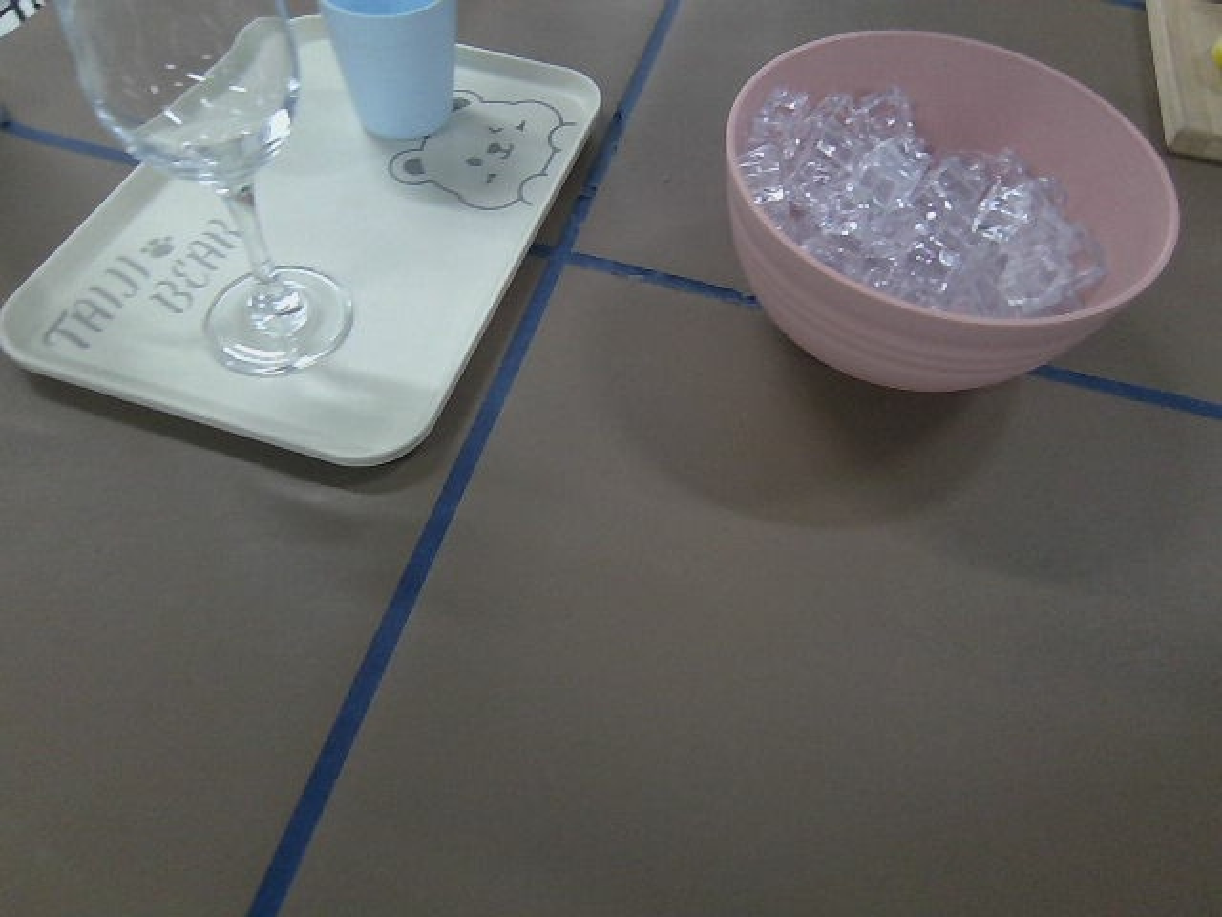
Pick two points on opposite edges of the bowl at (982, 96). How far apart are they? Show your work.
Actual size ≈ 19.3 cm
Edges: (730, 211), (1177, 211)
Size in pixels = 1177 - 730 = 447 px
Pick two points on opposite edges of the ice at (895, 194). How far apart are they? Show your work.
Actual size ≈ 17.0 cm
Edges: (757, 118), (1078, 295)
Size in pixels = sqrt((1078 - 757)^2 + (295 - 118)^2) = 367 px
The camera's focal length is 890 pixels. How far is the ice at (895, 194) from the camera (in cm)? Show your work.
Distance from the camera = focal length * actual size / size in pixels = 890 * 17.0 / 367 = 41.2 cm
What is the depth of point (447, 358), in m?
0.437
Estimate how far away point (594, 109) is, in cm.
53.2
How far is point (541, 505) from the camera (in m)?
0.396
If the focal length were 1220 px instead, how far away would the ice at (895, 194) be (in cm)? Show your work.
Distance from the camera = focal length * actual size / size in pixels = 1220 * 17.0 / 367 = 56.5 cm
